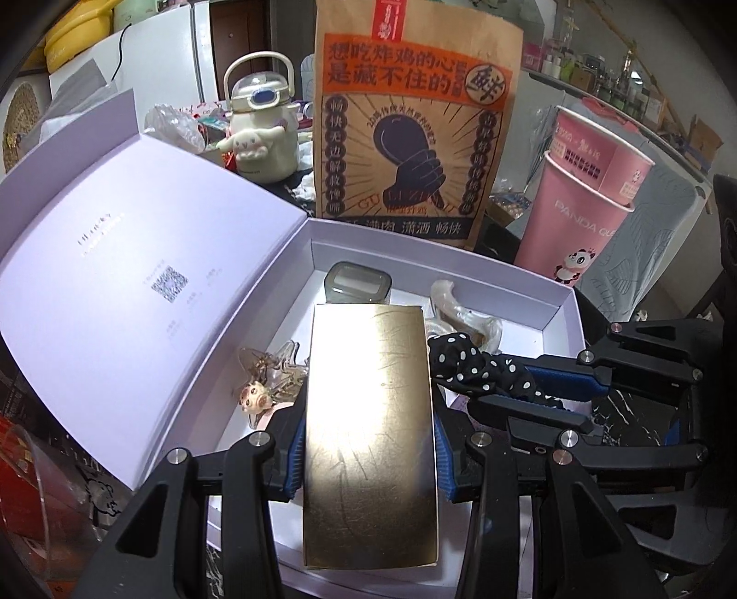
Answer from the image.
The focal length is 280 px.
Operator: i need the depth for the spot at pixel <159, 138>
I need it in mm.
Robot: 209
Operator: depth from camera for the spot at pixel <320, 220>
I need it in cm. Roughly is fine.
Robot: 21
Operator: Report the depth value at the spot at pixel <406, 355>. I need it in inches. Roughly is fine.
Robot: 4
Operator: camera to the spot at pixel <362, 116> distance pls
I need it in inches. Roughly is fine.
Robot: 6
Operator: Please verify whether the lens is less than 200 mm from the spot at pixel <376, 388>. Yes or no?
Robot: yes
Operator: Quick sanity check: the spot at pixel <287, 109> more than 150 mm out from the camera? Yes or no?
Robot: yes
